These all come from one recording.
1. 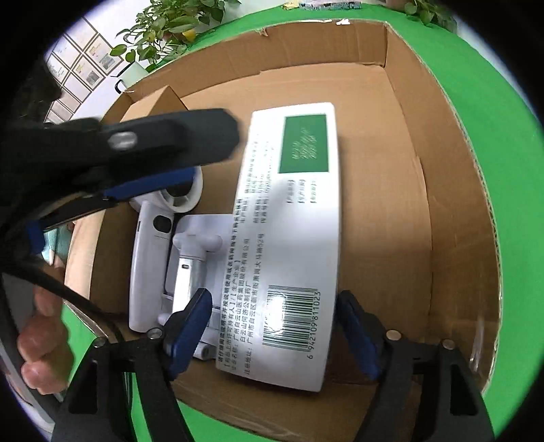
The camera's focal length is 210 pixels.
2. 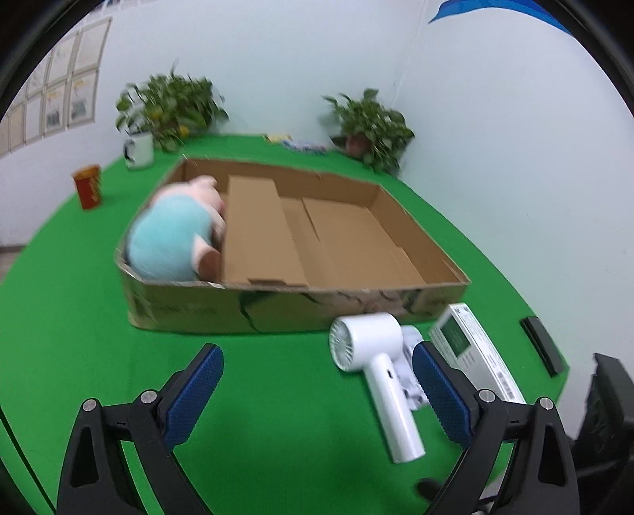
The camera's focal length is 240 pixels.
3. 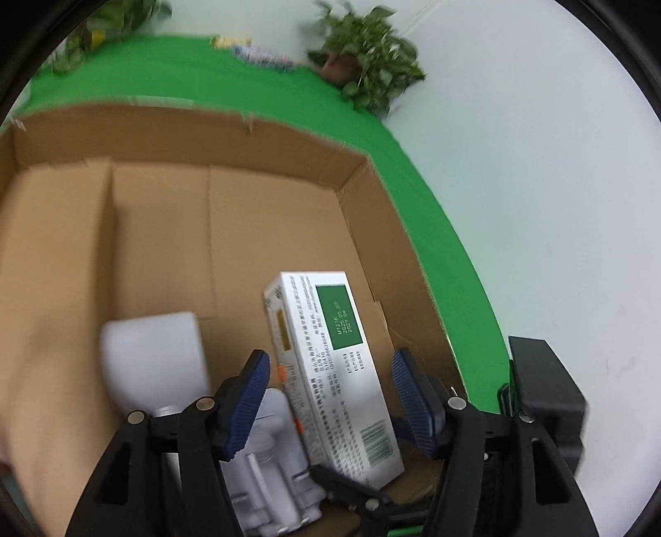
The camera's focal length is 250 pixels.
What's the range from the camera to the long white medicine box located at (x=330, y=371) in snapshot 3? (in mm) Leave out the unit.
175
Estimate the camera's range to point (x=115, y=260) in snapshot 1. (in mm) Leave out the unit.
150
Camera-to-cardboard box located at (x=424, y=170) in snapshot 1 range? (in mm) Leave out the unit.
135
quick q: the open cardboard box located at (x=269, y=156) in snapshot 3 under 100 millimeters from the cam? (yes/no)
No.
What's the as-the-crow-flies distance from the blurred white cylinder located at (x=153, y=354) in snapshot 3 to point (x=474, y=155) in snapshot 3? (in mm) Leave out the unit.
784
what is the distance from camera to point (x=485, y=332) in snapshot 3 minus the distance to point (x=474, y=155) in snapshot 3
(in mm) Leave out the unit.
-113
